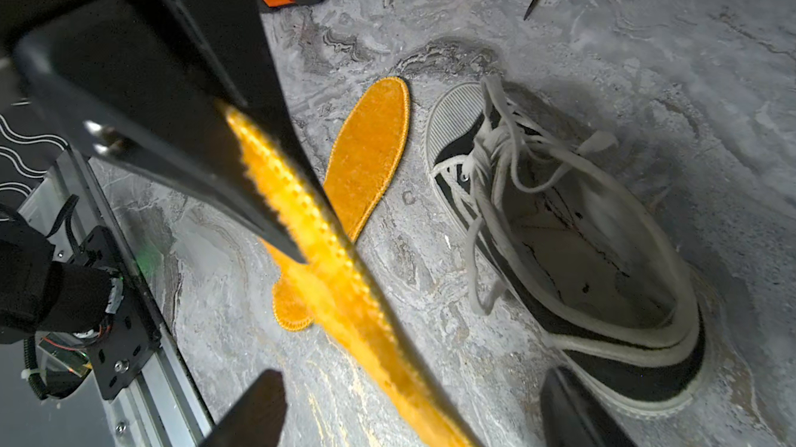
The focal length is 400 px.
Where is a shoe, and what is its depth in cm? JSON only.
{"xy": [567, 235], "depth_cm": 27.4}
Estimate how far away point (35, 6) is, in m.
0.079
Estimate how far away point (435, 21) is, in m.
0.421
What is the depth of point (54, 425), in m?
0.413
